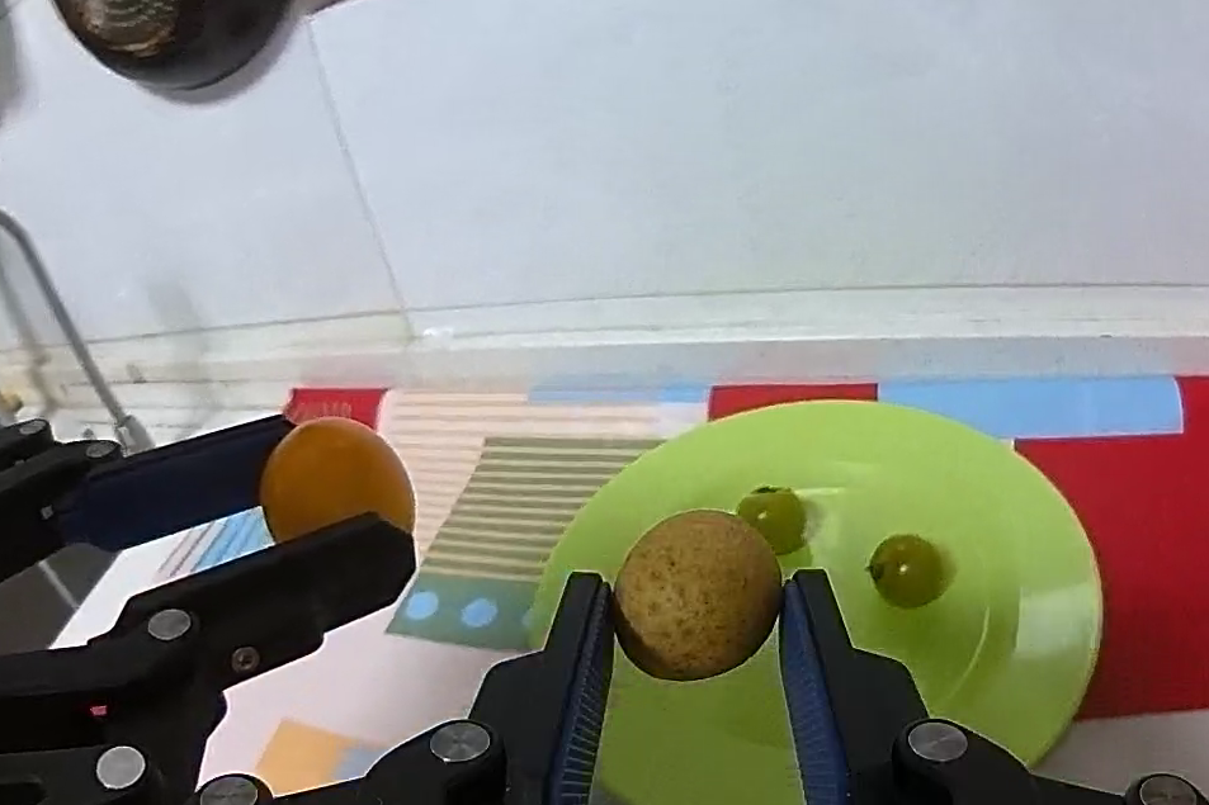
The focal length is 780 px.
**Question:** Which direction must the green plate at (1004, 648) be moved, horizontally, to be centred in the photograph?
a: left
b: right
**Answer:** a: left

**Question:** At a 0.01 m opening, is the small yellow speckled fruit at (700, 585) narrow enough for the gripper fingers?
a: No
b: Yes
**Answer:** a: No

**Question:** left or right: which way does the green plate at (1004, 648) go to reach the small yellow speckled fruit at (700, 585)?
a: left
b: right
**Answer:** a: left

